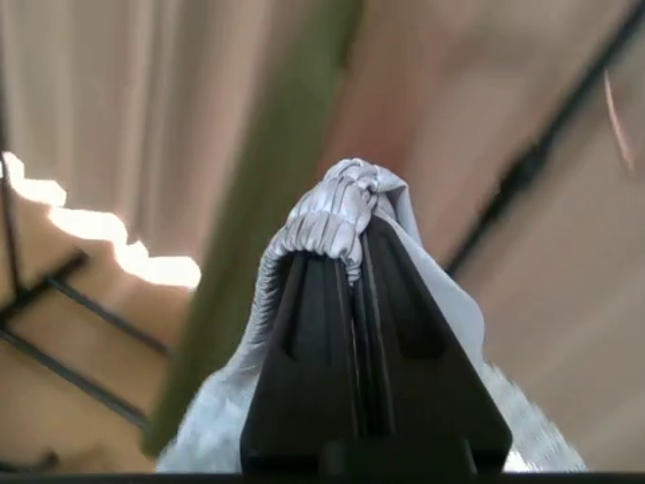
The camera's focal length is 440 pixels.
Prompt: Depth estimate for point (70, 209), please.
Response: About 112.2 cm.

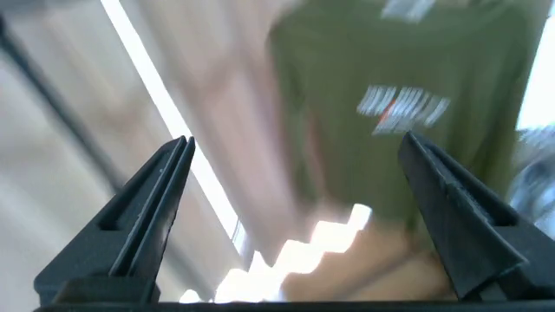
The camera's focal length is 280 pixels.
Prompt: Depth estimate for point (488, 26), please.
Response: About 33.6 cm.

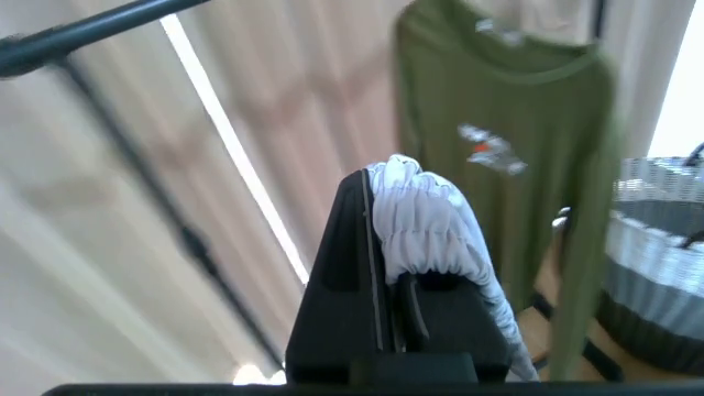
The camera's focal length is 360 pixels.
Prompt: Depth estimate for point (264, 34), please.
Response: About 65.6 cm.

